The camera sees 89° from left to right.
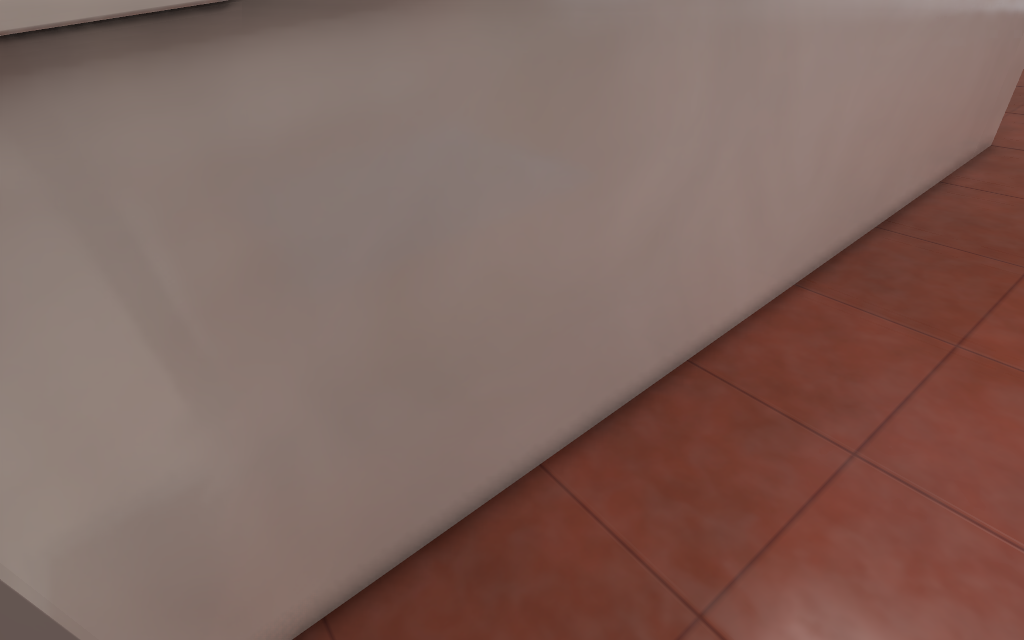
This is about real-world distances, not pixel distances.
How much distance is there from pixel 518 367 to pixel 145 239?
14.25 inches

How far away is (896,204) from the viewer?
1.094m

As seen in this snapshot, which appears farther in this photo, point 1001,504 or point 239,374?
point 1001,504

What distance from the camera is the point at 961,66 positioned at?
991mm

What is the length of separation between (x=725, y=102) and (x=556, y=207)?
263 mm

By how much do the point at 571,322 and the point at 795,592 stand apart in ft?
1.165

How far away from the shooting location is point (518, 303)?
1.756 ft

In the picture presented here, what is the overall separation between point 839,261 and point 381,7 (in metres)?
0.964

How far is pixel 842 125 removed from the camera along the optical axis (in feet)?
2.625

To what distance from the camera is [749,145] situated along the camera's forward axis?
26.35 inches

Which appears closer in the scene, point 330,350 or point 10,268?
point 10,268

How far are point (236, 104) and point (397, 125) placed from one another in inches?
4.19

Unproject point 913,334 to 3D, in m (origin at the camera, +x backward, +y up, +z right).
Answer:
(-0.807, -0.022, 0.620)

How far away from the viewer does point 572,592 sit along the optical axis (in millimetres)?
549

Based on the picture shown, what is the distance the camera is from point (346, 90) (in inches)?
13.78

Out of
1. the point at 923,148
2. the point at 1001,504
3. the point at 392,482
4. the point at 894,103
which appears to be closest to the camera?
the point at 392,482

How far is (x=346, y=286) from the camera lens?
1.347ft

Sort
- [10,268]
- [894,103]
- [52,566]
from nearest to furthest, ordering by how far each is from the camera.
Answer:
[10,268], [52,566], [894,103]

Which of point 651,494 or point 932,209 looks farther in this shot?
point 932,209

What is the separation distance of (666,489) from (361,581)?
0.367 m

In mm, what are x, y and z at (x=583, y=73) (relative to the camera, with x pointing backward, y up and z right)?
(-463, 219, 63)

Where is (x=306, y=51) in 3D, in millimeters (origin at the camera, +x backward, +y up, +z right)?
(-326, 168, -129)

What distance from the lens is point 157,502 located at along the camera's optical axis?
391mm
